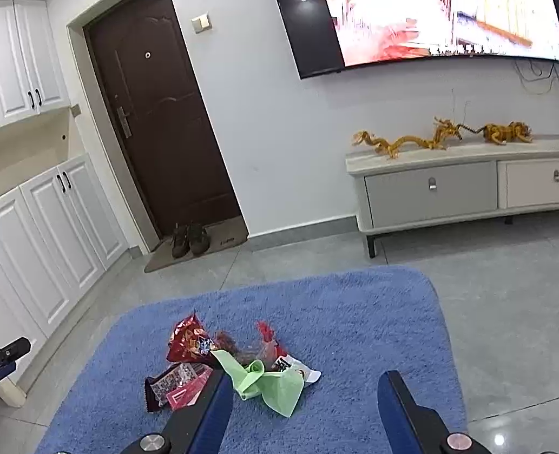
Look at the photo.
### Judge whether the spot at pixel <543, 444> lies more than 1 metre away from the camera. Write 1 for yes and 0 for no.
0

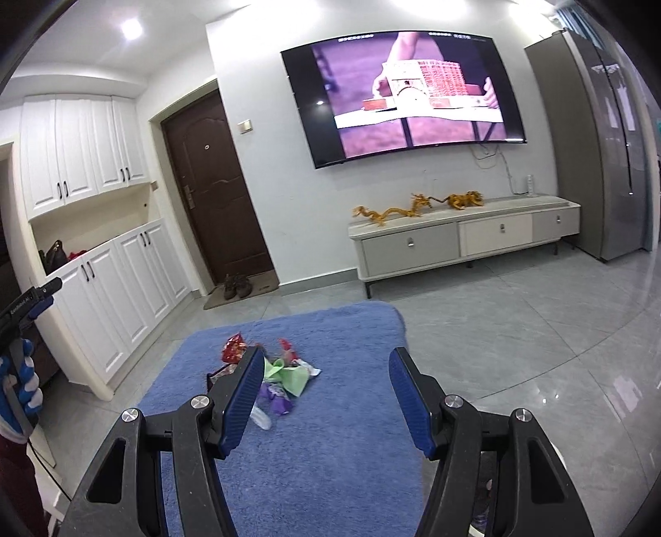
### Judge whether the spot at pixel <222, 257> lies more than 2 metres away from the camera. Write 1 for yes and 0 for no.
1

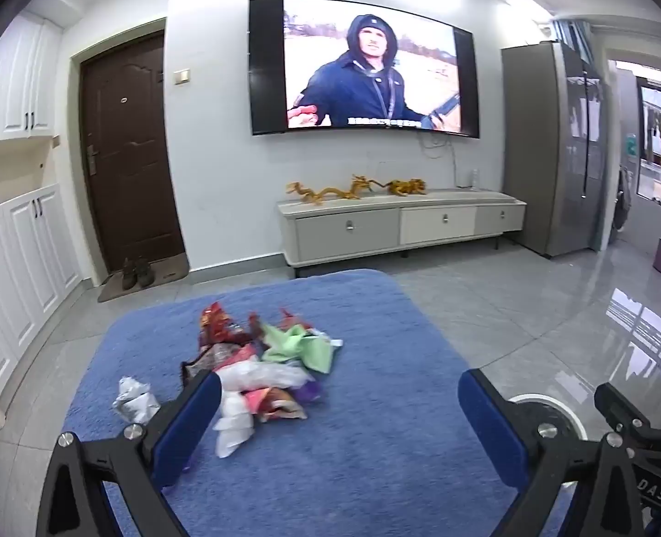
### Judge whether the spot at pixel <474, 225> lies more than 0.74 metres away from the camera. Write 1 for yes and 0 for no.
1

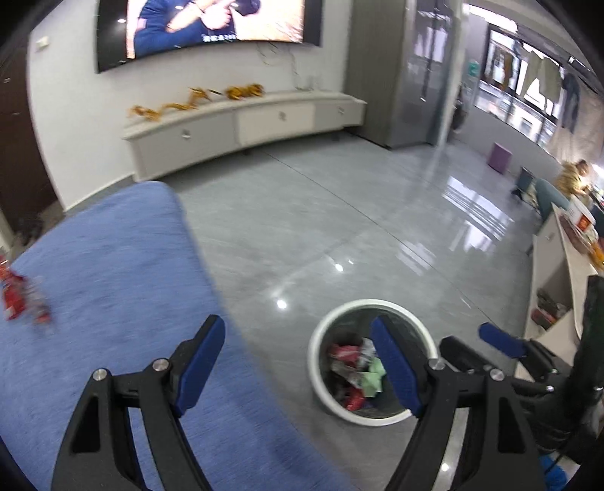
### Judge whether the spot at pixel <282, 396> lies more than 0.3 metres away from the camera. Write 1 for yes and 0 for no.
1

